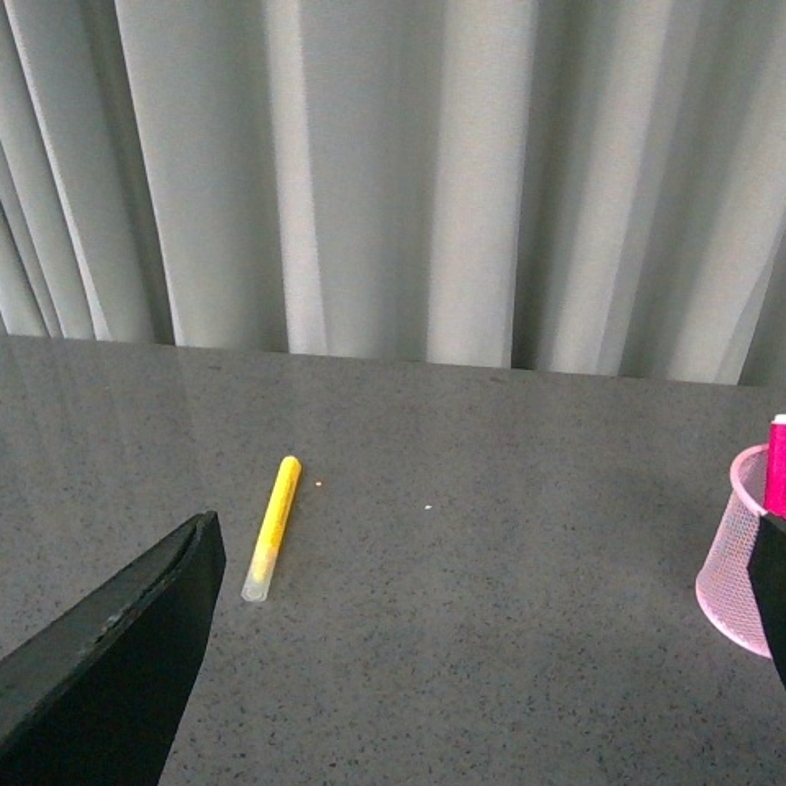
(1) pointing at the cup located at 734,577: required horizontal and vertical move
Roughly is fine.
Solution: Adjust 18 cm to the right and 21 cm down.
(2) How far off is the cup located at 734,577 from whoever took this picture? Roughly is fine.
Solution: I'd say 38 cm.
